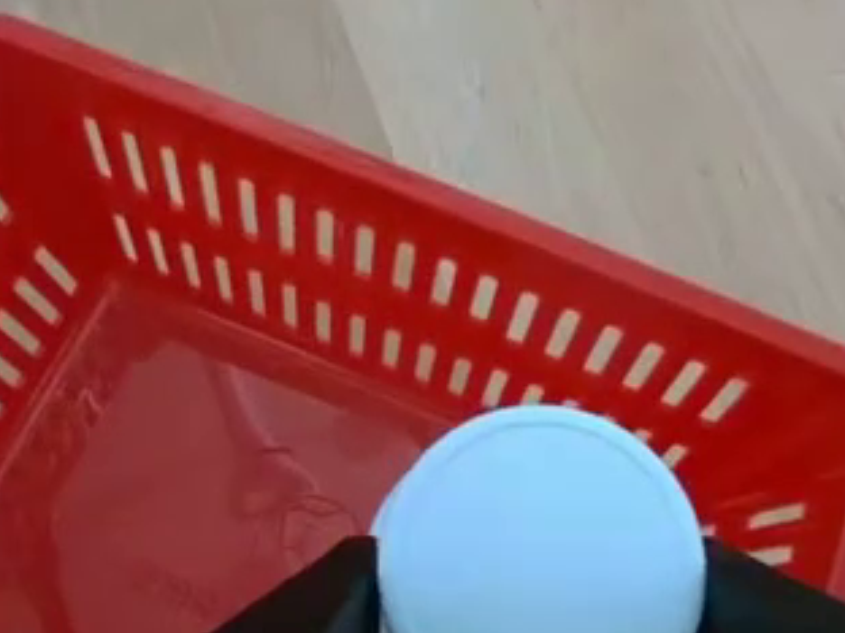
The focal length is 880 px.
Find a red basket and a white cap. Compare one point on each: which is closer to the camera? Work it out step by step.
Red basket: pixel (90, 361), depth ≈ 17.1 cm
White cap: pixel (534, 528), depth ≈ 9.5 cm
Compare the depths: 9.5 < 17.1
Closer: white cap
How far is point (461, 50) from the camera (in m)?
0.203
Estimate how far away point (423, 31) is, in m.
0.204
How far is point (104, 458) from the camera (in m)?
0.166
